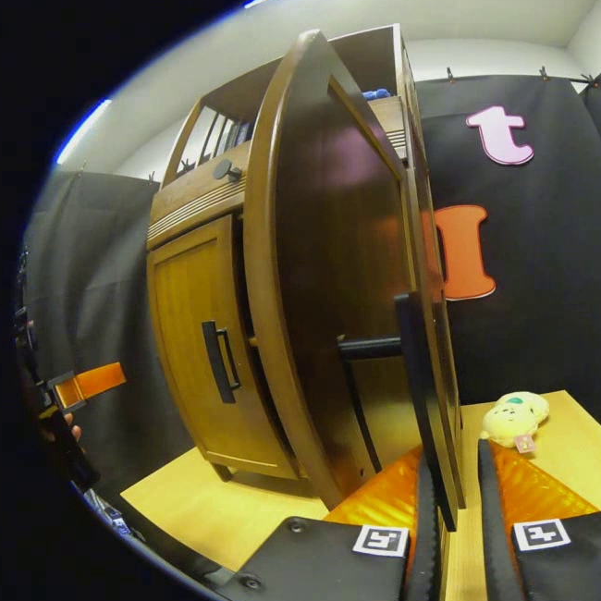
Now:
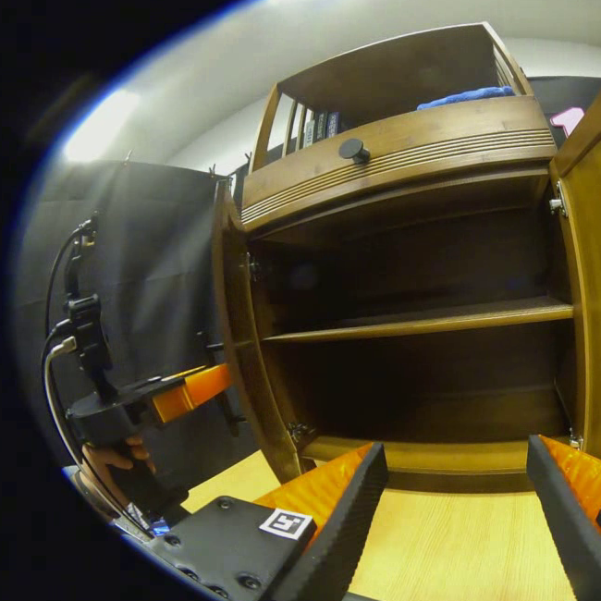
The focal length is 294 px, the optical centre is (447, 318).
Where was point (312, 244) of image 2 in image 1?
hidden
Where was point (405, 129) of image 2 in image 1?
hidden
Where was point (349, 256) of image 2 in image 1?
hidden
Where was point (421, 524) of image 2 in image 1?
hidden
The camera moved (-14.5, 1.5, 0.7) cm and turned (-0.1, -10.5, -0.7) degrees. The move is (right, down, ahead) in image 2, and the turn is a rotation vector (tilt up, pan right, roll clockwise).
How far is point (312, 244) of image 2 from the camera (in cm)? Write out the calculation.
Match in image 1: hidden, so can't triangulate
Depth ≈ 64.1 cm
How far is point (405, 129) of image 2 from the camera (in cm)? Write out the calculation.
Match in image 1: hidden, so can't triangulate
Depth ≈ 36.8 cm
